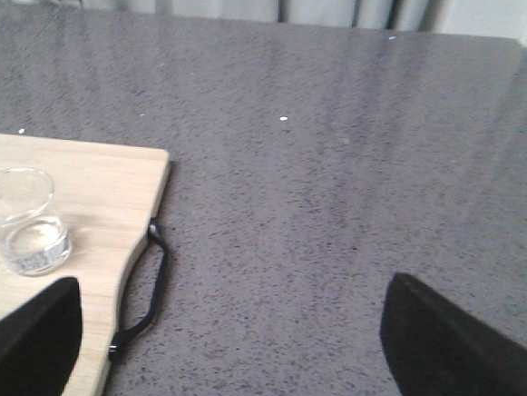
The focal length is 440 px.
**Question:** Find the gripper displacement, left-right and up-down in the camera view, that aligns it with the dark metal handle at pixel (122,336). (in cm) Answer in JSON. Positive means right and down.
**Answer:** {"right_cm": -7.3, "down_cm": 11.8}

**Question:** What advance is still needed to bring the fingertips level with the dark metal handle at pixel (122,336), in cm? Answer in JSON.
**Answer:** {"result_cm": 13.4}

